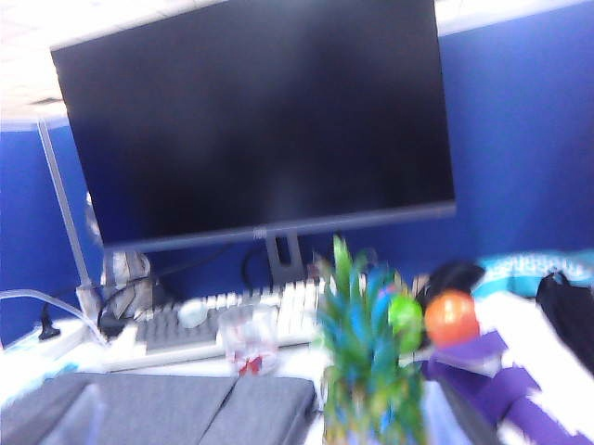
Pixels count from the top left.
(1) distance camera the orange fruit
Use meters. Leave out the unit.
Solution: 0.530
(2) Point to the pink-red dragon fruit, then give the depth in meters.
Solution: No pink-red dragon fruit in view.
